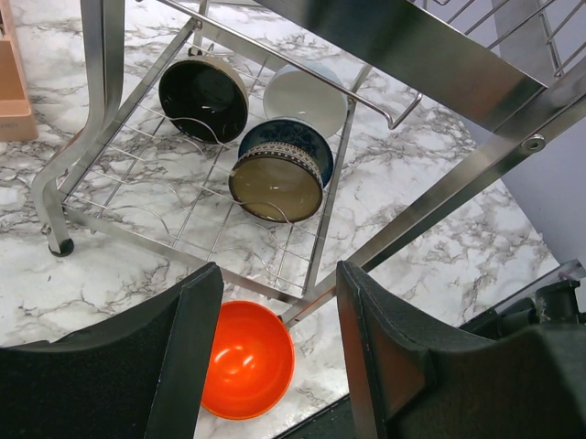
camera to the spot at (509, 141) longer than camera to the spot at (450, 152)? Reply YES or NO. NO
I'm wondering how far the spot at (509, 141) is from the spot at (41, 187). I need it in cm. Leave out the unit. 31.4
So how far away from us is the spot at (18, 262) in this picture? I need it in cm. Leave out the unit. 36.7
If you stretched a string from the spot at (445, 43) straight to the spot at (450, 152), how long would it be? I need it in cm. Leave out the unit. 65.7
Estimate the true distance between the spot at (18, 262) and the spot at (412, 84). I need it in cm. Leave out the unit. 41.0
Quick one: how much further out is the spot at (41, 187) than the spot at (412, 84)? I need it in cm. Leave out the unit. 10.8
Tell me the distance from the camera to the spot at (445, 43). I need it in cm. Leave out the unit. 14.8
